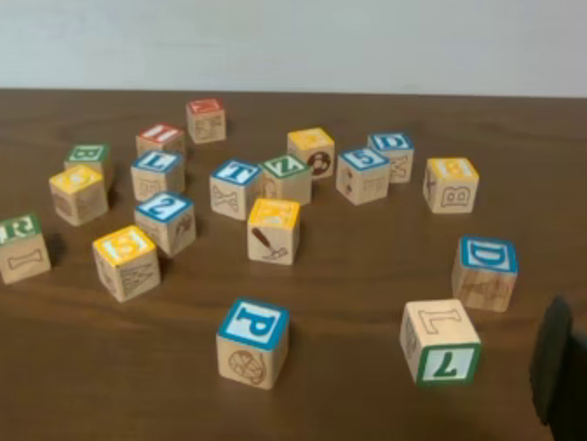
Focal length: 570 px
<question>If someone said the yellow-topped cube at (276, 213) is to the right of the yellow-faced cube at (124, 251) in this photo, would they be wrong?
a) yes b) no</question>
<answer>b) no</answer>
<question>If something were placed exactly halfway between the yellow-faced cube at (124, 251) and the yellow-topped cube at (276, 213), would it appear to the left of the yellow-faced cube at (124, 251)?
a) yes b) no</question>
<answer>b) no</answer>
